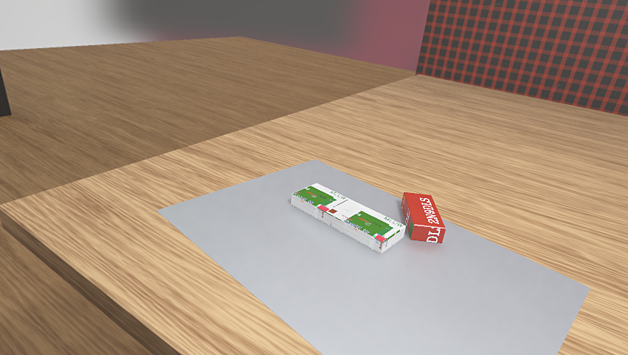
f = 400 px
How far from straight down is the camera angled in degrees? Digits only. 64
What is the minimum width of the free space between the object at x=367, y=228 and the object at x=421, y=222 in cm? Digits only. 0.7
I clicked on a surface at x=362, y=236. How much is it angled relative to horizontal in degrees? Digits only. 89
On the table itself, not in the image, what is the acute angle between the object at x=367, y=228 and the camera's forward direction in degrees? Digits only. 51
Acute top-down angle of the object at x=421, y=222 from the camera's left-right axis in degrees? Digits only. 87
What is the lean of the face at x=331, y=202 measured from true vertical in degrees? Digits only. 90
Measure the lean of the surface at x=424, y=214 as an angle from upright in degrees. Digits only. 90
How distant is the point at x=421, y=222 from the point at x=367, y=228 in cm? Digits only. 5.9
